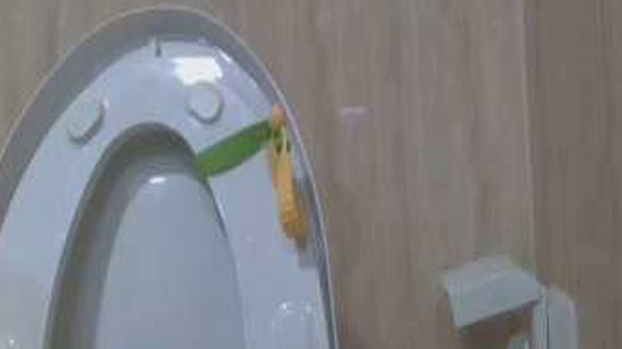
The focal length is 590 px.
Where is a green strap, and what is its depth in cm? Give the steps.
Pixel: (237, 147)
Edges: (197, 169), (270, 132)
Size in pixels = √((270 − 197)² + (169 − 132)²) = 82 px
Real size ≈ 8.2 cm
Depth = focal length × real size / size in pixels = 590 × 8.2 / 82 = 59.0 cm
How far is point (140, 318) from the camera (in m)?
0.634
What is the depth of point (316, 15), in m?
0.901
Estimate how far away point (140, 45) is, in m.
0.687
